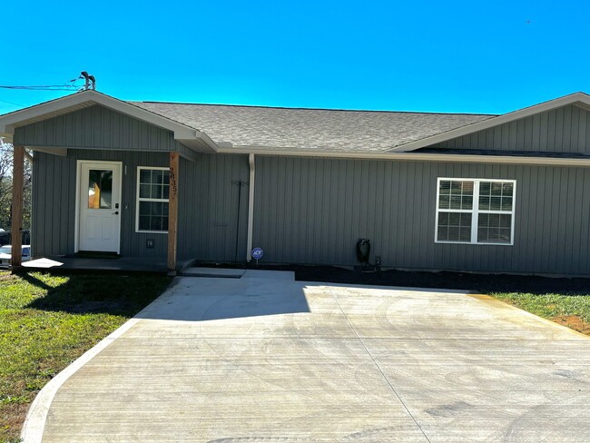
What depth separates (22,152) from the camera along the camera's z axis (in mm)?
8414

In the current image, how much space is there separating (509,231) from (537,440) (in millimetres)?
8019

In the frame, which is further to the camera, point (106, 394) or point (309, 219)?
point (309, 219)

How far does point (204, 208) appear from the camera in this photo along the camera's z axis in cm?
1037

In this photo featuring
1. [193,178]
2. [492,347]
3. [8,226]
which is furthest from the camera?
[8,226]

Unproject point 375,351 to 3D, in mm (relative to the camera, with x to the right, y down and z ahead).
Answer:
(862, 1398, 5008)

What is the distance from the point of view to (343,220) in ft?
34.1

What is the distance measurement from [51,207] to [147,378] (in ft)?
24.6

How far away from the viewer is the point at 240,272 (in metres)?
9.32

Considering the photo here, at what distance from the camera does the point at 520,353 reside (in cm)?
509

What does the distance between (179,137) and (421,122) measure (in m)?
7.72

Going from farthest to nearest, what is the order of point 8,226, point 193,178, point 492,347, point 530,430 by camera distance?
point 8,226
point 193,178
point 492,347
point 530,430

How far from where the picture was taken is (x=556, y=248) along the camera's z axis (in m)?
10.4

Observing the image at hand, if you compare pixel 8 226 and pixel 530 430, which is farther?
pixel 8 226

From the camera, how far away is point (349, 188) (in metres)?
10.4

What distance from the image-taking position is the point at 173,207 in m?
8.49

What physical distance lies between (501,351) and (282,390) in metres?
2.68

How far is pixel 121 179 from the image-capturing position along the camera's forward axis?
407 inches

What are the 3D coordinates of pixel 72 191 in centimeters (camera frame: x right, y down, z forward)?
(-489, -65, 1024)

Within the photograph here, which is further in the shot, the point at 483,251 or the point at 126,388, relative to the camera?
the point at 483,251

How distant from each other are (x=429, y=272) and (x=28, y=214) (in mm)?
29744

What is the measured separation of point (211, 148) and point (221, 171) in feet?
3.10

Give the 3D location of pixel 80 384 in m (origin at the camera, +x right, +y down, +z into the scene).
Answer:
(-1.81, 1.37, 3.93)
